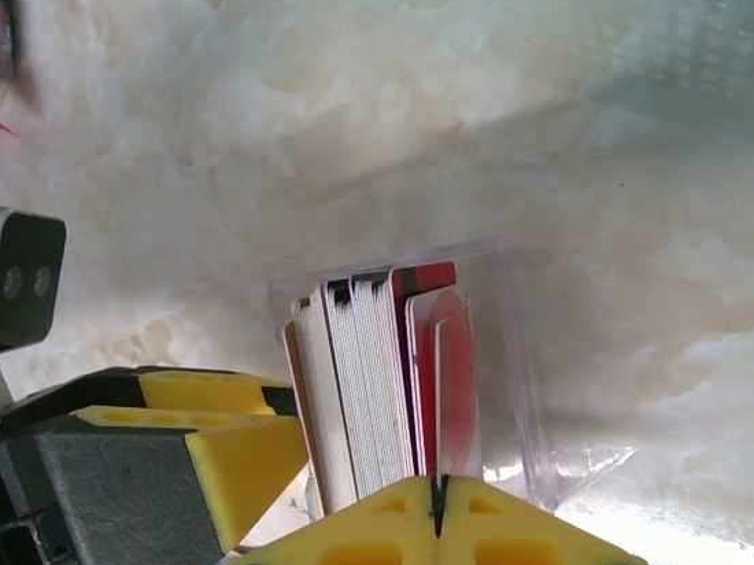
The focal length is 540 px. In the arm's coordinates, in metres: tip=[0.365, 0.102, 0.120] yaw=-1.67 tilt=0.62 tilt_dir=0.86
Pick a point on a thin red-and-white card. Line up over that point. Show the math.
Thin red-and-white card: pixel (440, 380)
Where the gripper would land: (597, 374)
Gap right in the picture ≈ -0.019 m
Gap up in the picture ≈ 0.012 m
Picture right, in the arm's axes = (cos(yaw), sin(yaw)) = (cos(-1.67), sin(-1.67)) = (-0.099, -0.995)
Picture up, in the arm's axes = (-sin(yaw), cos(yaw)) = (0.995, -0.099)
Move = gap right * picture right + gap up * picture up = -0.019 * (-0.099, -0.995) + 0.012 * (0.995, -0.099) = (0.014, 0.018) m
New position = tip + move = (0.365, 0.102) + (0.014, 0.018) = (0.379, 0.120) m
Distance to move = sqrt(0.014^2 + 0.018^2) = 0.023 m
Already lined up (within 0.02 m)? 0.023 >= 0.02, so no
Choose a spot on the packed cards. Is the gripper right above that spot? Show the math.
Packed cards: pixel (362, 380)
Where the gripper would land: (597, 374)
Gap right in the picture ≈ -0.044 m
Gap up in the picture ≈ 0.009 m
Picture right, in the arm's axes = (cos(yaw), sin(yaw)) = (cos(-1.67), sin(-1.67)) = (-0.099, -0.995)
Picture up, in the arm's axes = (-sin(yaw), cos(yaw)) = (0.995, -0.099)
Move = gap right * picture right + gap up * picture up = -0.044 * (-0.099, -0.995) + 0.009 * (0.995, -0.099) = (0.013, 0.043) m
New position = tip + move = (0.365, 0.102) + (0.013, 0.043) = (0.378, 0.145) m
Distance to move = sqrt(0.013^2 + 0.043^2) = 0.045 m
Lined up (within 0.02 m)? 0.045 >= 0.02, so no
